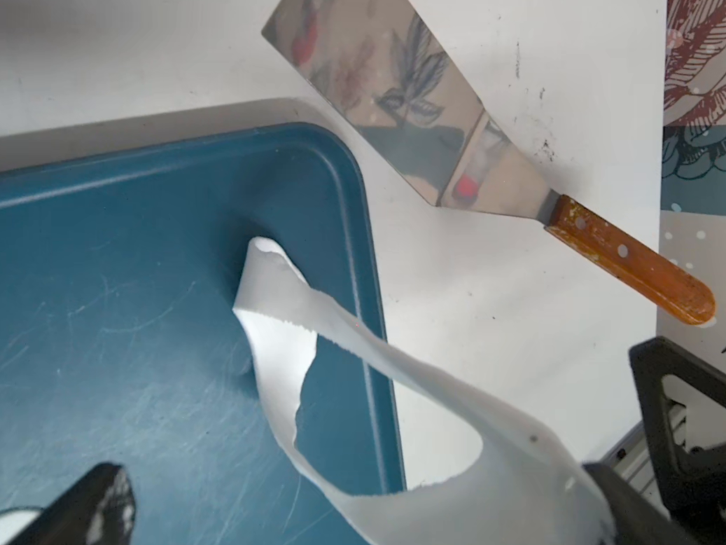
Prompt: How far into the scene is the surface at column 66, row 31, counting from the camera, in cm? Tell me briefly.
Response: Close to 15.4 centimeters.

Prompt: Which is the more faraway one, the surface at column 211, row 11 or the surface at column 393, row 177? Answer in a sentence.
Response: I think the surface at column 393, row 177.

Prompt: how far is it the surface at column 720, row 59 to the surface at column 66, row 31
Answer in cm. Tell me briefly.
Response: Best guess: 55.3 centimeters.

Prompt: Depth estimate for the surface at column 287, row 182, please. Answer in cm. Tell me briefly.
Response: 21.1 centimeters or so.

